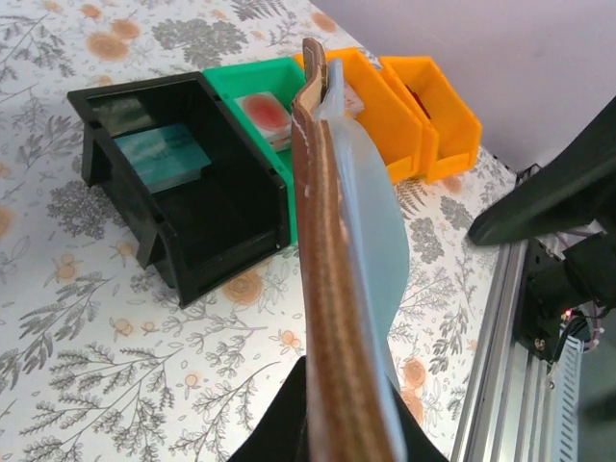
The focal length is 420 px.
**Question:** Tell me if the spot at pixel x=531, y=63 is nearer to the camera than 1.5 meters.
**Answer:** Yep

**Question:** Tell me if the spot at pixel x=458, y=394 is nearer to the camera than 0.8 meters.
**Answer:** Yep

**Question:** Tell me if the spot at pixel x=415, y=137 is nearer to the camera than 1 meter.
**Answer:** Yep

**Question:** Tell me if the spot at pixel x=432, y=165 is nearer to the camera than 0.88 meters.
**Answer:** Yep

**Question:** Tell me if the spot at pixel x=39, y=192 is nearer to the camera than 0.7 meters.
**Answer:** Yep

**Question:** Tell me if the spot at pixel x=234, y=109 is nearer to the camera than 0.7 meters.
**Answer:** Yep

